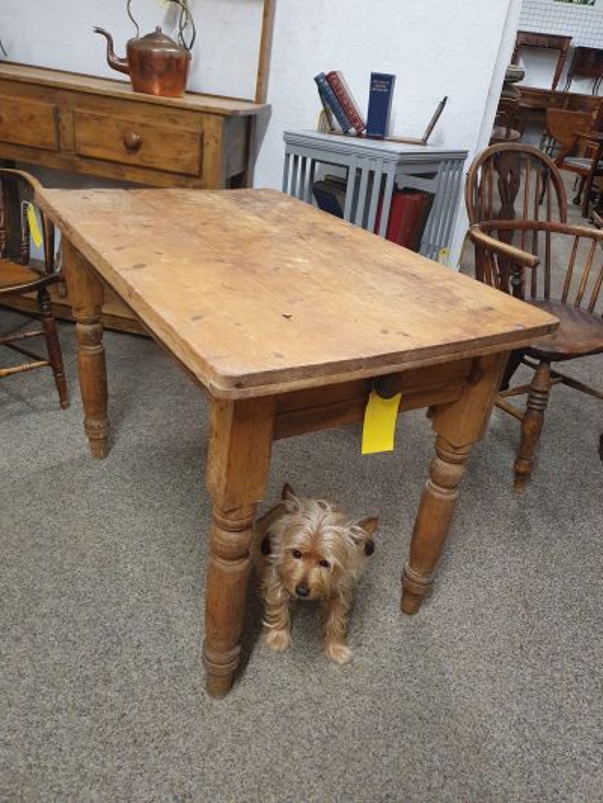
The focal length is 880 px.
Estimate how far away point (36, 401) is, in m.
2.737
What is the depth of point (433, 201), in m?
3.020
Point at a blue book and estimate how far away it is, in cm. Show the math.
Location: (379, 104)
Edges: (376, 137), (383, 73)
Apparent size = sqrt((383 - 376)^2 + (137 - 73)^2) = 64 px
Real size: about 22.2 cm
Distance from the camera = focal length * real size / apparent size = 880 * 22.2 / 64 = 305.2 cm
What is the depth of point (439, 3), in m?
2.956
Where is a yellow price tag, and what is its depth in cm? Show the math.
Location: (380, 424)
Edges: (371, 454), (385, 399)
Apparent size = sqrt((385 - 371)^2 + (454 - 399)^2) = 57 px
Real size: about 11.2 cm
Distance from the camera = focal length * real size / apparent size = 880 * 11.2 / 57 = 172.9 cm
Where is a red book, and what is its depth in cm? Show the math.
Location: (345, 100)
Edges: (332, 70), (361, 133)
Apparent size = sqrt((361 - 332)^2 + (133 - 70)^2) = 69 px
Real size: about 23.7 cm
Distance from the camera = focal length * real size / apparent size = 880 * 23.7 / 69 = 302.3 cm
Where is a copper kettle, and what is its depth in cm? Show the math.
Location: (153, 64)
Edges: (94, 29), (186, 79)
Apparent size = sqrt((186 - 94)^2 + (79 - 29)^2) = 105 px
Real size: about 33.2 cm
Distance from the camera = focal length * real size / apparent size = 880 * 33.2 / 105 = 278.2 cm
